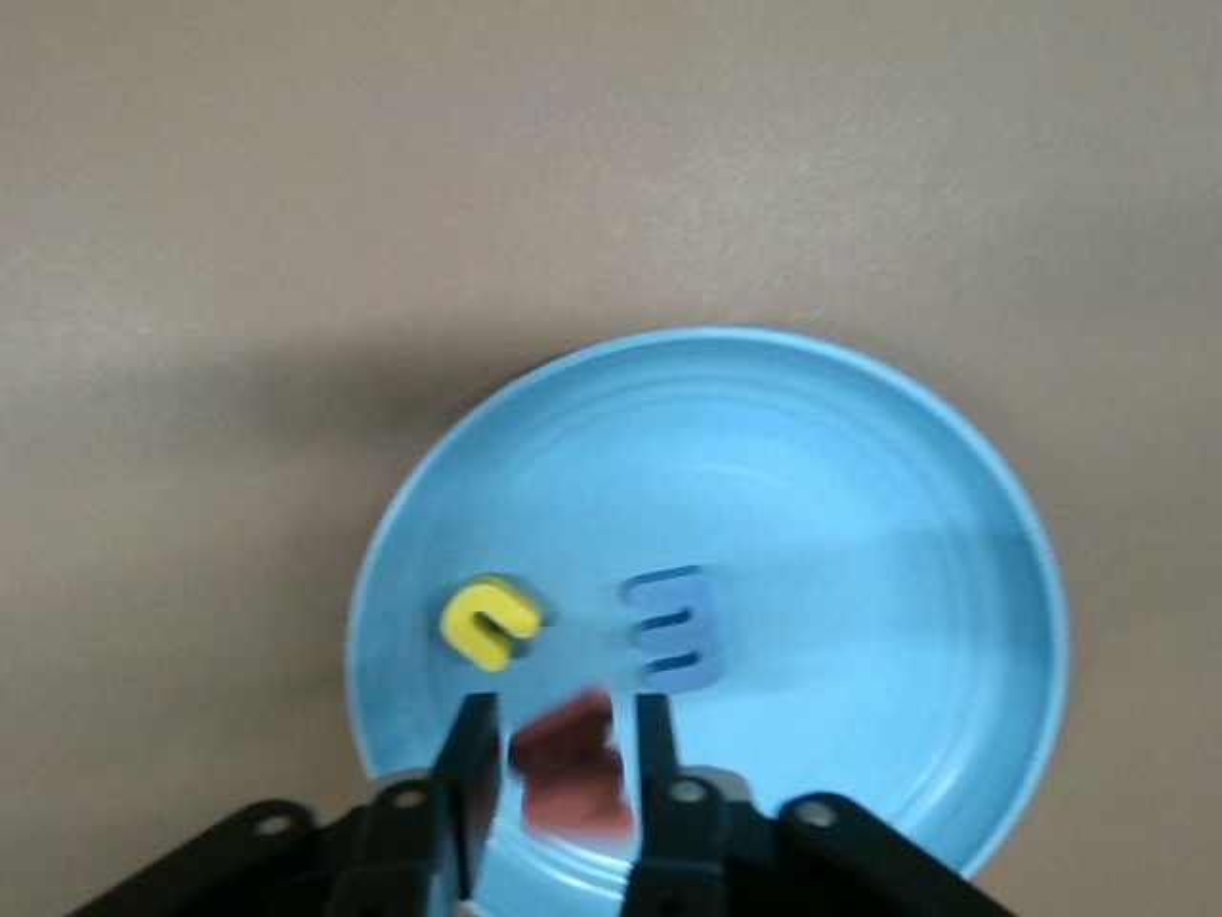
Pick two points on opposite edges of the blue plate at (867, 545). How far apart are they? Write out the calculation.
Actual size ≈ 18.3 cm
Edges: (382, 521), (1066, 634)
Size in the image = √((1066 − 382)² + (634 − 521)²) = 693 px
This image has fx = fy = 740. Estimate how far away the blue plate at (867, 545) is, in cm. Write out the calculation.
Distance from the camera = focal length × actual size ÷ size in the image = 740 × 18.3 ÷ 693 = 19.5 cm
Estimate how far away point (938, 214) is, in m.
0.20
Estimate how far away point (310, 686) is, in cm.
23.0
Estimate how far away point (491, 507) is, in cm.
21.2
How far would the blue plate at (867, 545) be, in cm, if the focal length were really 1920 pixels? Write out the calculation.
Distance from the camera = focal length × actual size ÷ size in the image = 1920 × 18.3 ÷ 693 = 50.7 cm
